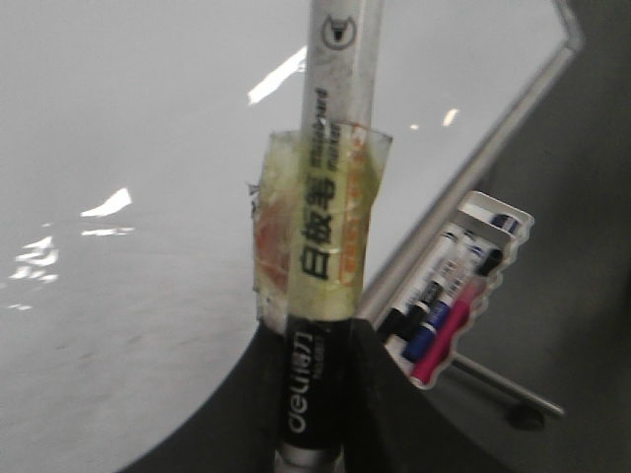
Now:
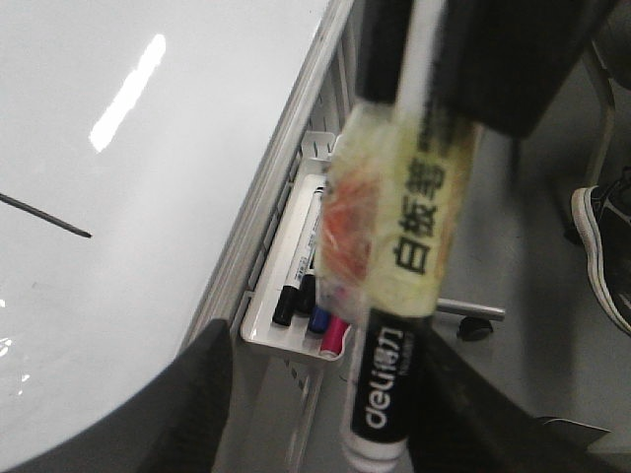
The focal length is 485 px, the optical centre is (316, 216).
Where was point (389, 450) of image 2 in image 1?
moved
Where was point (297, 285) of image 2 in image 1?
[404, 311]
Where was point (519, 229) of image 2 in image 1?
[603, 336]
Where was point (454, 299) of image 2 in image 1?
[514, 380]
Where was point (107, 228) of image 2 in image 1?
hidden
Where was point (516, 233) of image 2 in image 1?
[599, 338]
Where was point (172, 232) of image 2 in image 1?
hidden
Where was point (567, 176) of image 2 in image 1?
out of view
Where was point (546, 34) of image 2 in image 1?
moved
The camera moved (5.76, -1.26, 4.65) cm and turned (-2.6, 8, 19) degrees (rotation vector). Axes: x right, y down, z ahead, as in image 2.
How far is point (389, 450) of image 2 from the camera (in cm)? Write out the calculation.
In image 1: it moved, so can't triangulate
Depth ≈ 10.3 cm
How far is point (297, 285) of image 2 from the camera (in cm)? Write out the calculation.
In image 1: (404, 311)
Lens distortion: small
Without the rotation = (404, 311) rotated by (2.6, -8, -19) degrees = (358, 265)
Parallax in x = 358 − 297 = 61 px
Pixels from centre = 358 − 316 = 42 px
Depth = (focal length × move right − pixels from centre × move ahead) ÷ parallax = (485 × 5.76 − 42 × 4.65) ÷ 61 = (2793.6 − 195.3) ÷ 61 = 2598.3 ÷ 61 = 42.6 cm
